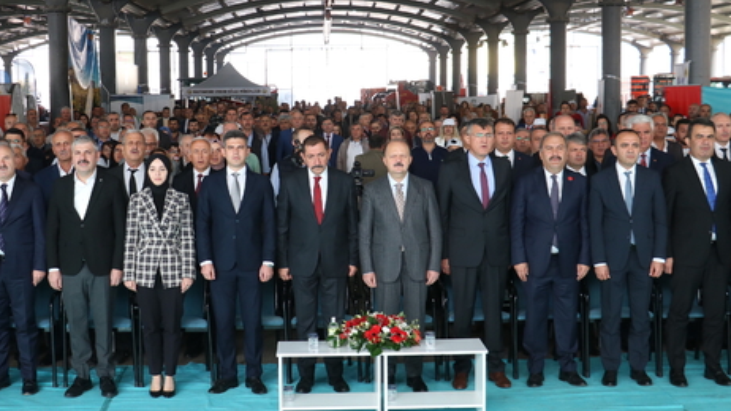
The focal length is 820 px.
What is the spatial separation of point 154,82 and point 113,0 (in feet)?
101

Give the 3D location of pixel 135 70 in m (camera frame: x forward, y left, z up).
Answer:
(24.95, 7.10, 4.17)

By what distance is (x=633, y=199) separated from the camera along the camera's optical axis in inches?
223

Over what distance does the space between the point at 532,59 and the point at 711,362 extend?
1915 inches

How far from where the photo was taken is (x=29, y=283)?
18.1ft

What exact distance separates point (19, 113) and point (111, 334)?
9.08 metres

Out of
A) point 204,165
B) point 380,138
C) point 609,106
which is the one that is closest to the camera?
point 204,165

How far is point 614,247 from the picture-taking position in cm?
570

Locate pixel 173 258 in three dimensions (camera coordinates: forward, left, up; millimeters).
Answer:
(5374, 1264, -349)

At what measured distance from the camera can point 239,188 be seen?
5538mm

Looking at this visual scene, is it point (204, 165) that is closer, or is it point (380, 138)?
point (204, 165)

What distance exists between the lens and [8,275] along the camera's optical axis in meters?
5.45

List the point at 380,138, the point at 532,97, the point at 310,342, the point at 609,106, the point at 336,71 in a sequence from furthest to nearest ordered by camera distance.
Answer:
the point at 336,71 > the point at 532,97 > the point at 609,106 > the point at 380,138 > the point at 310,342

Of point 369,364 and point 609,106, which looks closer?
point 369,364

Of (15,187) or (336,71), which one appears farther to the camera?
(336,71)

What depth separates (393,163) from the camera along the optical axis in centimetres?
537

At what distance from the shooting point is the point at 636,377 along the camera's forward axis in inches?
233

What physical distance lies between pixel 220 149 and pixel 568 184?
8.55ft

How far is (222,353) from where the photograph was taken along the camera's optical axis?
571 centimetres

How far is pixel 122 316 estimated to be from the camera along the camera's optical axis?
582 centimetres

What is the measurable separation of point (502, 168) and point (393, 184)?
31.1 inches

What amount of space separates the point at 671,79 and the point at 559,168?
25.4m

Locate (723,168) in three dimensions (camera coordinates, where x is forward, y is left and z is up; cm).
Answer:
(575, -244, 26)
